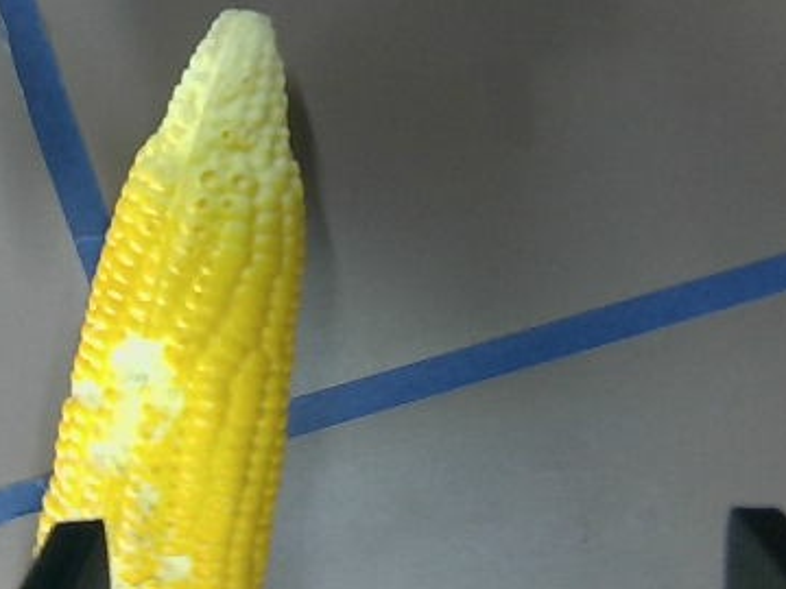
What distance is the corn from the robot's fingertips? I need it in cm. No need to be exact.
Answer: About 7 centimetres
